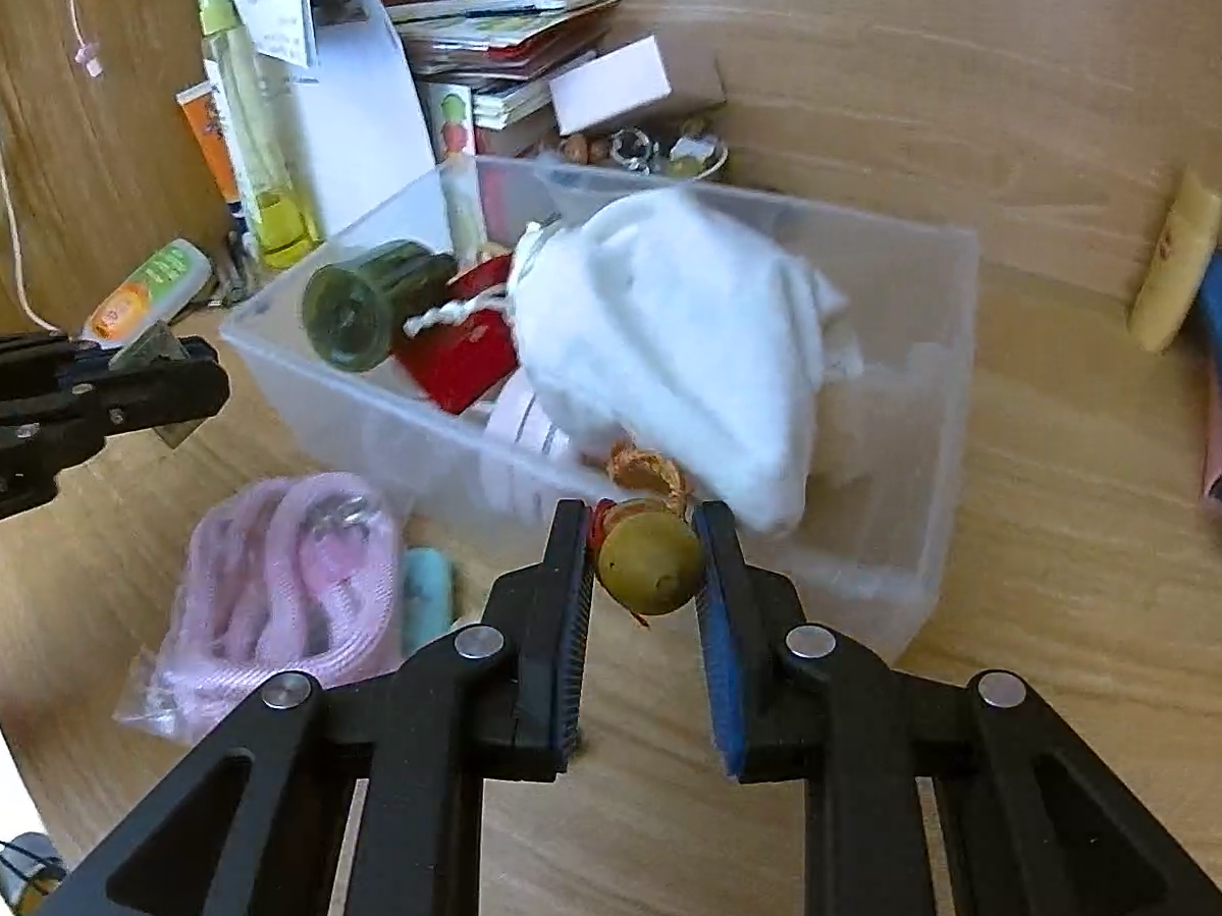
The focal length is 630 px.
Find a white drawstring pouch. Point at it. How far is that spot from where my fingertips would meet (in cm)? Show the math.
Where the fingertips would meet: at (640, 539), depth ≈ 12.9 cm
White drawstring pouch: at (665, 327), depth ≈ 15.2 cm
Ahead = object depth - fingertip depth = 15.2 - 12.9 = 2.3 cm
Right of the fingertips ≈ 0.6 cm
Down from the fingertips ≈ -4.6 cm
Distance = sqrt(ahead^2 + right^2 + down^2) = sqrt(2.3^2 + 0.6^2 + (-4.6)^2) = 5.2 cm
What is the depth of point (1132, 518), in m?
0.196
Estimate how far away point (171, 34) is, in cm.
32.1
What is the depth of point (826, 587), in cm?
12.4
